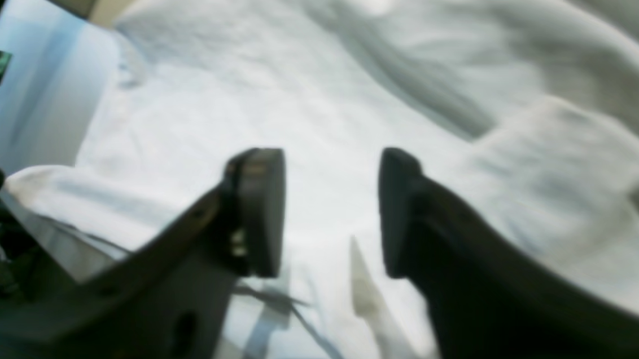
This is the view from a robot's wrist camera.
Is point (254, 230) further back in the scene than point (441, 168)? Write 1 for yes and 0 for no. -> 0
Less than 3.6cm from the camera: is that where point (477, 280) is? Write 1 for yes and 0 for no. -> 0
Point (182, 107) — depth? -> Looks like 33.8cm.
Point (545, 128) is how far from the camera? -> Roughly 15.2cm.
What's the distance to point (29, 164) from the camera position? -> 52.2cm from the camera.
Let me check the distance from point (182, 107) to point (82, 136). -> About 22.3cm apart.
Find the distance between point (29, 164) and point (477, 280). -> It comes to 69.1cm.
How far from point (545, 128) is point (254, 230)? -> I'd say 15.2cm.
